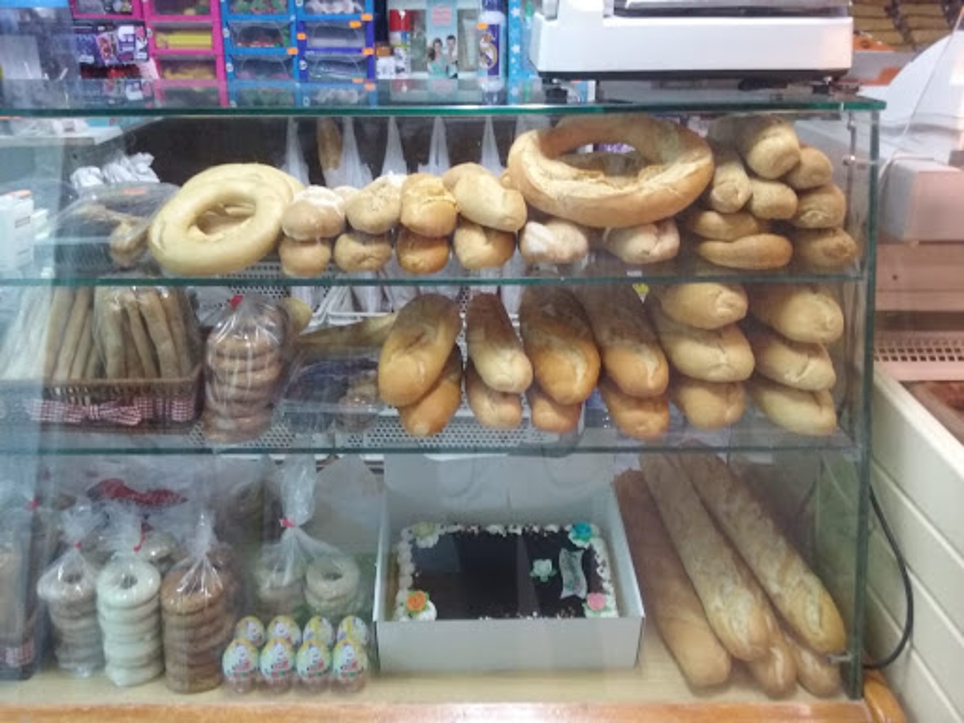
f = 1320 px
Kindly provide the distance between the chocolate cake at pixel 503,573 and the large ring-shaped bread at pixel 597,189. Measure in feet. Number only.
Answer:
1.9
Report the depth value at the large ring-shaped bread at pixel 597,189. Measure in feet. Number only.
Answer:
5.0
Where along the depth axis is the white cake box at pixel 503,507, counting from the camera, in feet? Number only.
Answer:
6.3
Compute the depth of the chocolate cake in camera coordinates. Measure in feet. Number only.
Answer:
5.9
How far does the camera sit from the spot at 247,401, in feet? Number only.
Answer:
5.5
